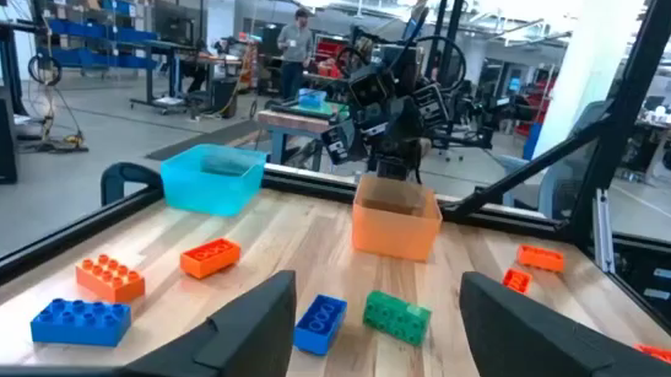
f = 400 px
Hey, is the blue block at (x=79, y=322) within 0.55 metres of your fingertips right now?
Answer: Yes
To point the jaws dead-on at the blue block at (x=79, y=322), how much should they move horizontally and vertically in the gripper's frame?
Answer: 0.231 metres left, then 0.131 metres down
